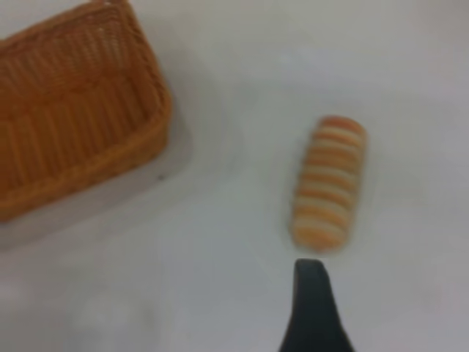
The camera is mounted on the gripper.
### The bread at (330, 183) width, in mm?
64

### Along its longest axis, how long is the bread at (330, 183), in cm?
14.0

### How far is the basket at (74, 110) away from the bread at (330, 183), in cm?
32.5

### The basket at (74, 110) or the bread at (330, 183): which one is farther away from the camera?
basket

